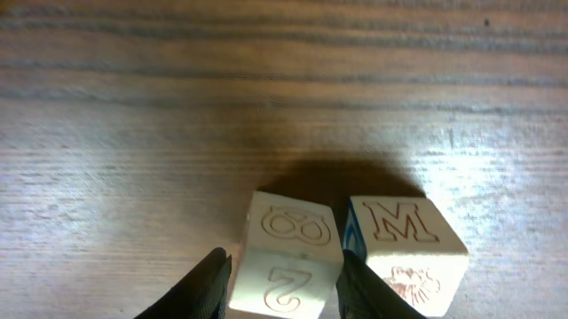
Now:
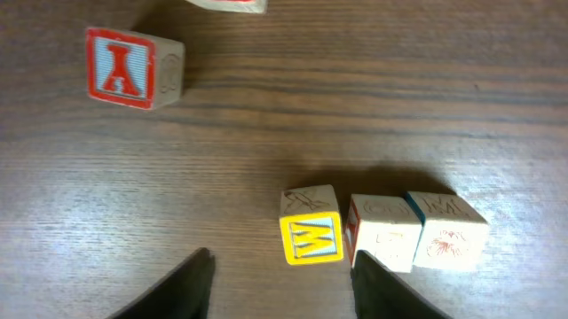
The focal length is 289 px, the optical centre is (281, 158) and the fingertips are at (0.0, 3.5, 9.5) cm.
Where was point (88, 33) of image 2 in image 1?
out of view
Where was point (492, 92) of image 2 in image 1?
[511, 34]
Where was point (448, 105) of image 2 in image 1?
[437, 59]
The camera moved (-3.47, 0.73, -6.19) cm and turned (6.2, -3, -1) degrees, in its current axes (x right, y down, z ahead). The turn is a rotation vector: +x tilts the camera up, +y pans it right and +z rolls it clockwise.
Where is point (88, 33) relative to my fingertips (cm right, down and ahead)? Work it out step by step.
In image 1: out of view, so can't triangulate
Depth by eye ≈ 12.0 cm
Right of the camera = (x − centre x) × depth / focal length = (88 − 281) × 12.0 / 289 = -8.0 cm
Down from the camera = (y − centre y) × depth / focal length = (33 − 158) × 12.0 / 289 = -5.2 cm
From the fingertips = (right, down, depth) − fingertips = (-8.0, -5.2, 12.0) − (0.0, 3.5, 9.5) = (-8.0, -8.7, 2.5) cm
Would the fingertips close on that exact spot? no
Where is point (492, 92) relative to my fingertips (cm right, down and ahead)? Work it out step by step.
In image 1: (511, 34)
Lens distortion: small
With the camera's turn undone = (511, 34) rotated by (-6.2, 3, 1) degrees = (529, 69)
Shift in x = 529 − 492 = 37 px
Pixels from centre = 529 − 281 = 248 px
Depth = (focal length × move right − pixels from centre × move ahead) / shift = (289 × (-3.47) − 248 × (-6.19)) / 37 = (-1002.83 − (-1535.12)) / 37 = 532.29 / 37 = 14.4 cm
Right of the camera ≈ 10.7 cm
Down from the camera ≈ -3.4 cm
From the fingertips = (right, down, depth) − fingertips = (10.7, -3.4, 14.4) − (0.0, 3.5, 9.5) = (10.7, -6.9, 4.9) cm
Would the fingertips close on that exact spot? no
